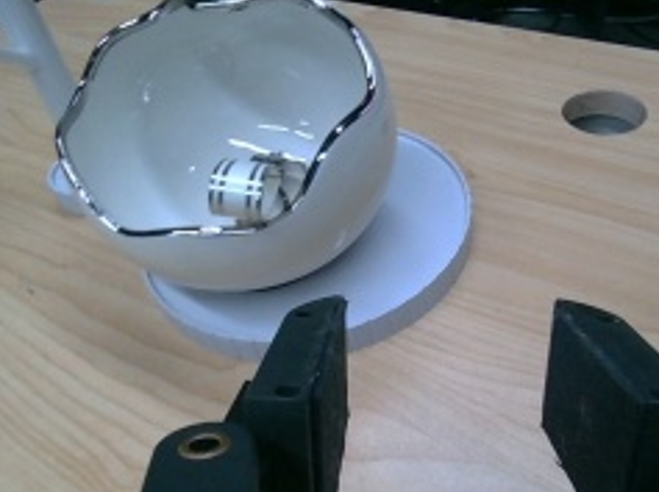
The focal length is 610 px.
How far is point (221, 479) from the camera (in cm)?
6.5
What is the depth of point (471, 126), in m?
0.370
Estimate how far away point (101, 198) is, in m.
0.248
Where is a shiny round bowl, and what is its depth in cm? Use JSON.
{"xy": [226, 129], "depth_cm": 30.5}
